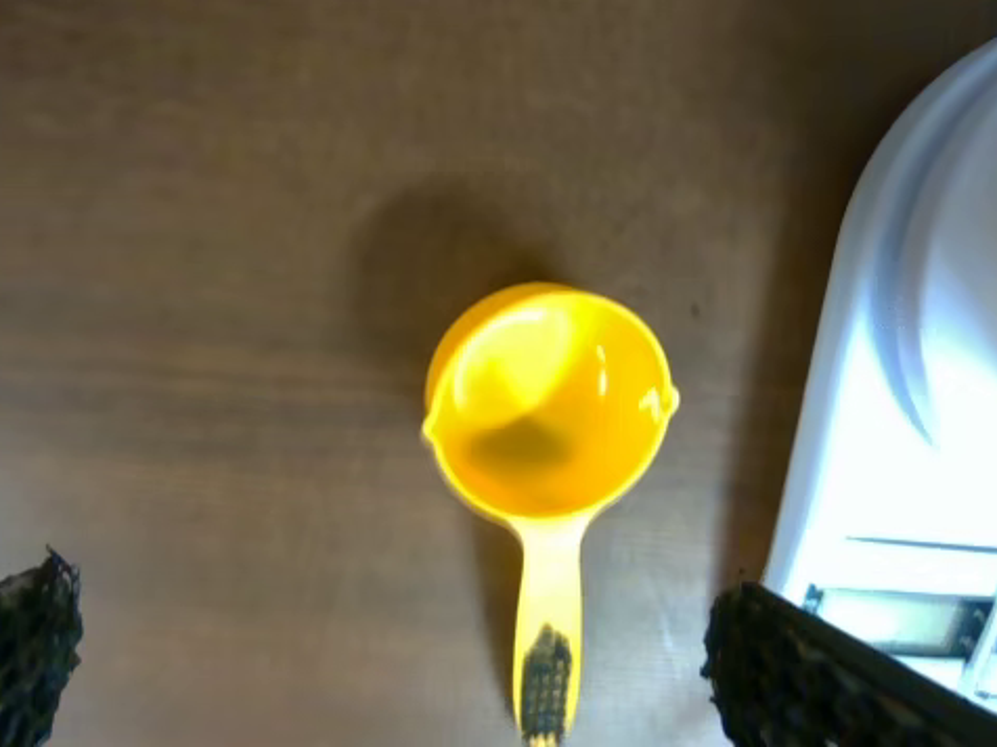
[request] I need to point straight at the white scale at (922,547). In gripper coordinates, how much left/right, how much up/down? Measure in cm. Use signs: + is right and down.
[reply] (16.0, 6.8)
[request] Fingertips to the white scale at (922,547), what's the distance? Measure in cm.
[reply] 19.7
